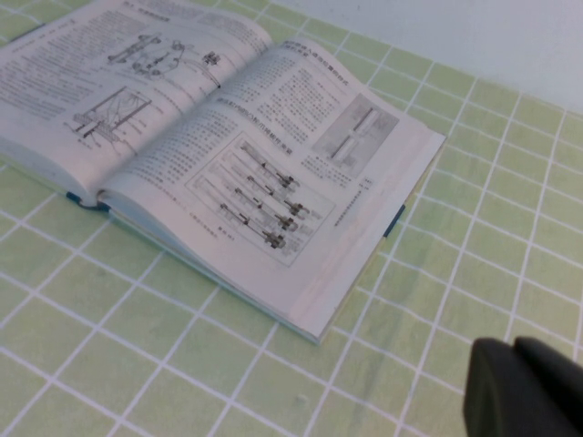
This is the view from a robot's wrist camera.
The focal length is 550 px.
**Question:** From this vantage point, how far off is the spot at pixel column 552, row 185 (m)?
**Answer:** The spot at pixel column 552, row 185 sits about 0.505 metres away.

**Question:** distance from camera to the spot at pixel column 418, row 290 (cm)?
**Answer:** I'd say 40.6 centimetres.

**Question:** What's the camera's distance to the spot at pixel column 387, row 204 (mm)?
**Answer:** Roughly 454 millimetres from the viewpoint.

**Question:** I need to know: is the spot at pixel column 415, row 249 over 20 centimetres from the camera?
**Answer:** yes

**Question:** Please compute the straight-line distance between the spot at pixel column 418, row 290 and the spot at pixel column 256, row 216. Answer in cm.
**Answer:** Around 13.1 centimetres.

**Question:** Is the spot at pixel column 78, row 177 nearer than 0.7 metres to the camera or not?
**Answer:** yes

